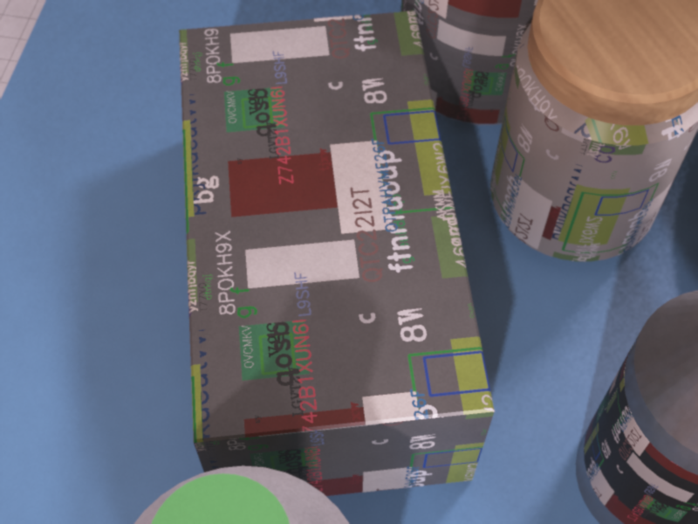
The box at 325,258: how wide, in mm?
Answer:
89 millimeters
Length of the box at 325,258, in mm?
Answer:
175 millimeters
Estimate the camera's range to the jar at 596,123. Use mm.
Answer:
335 millimeters
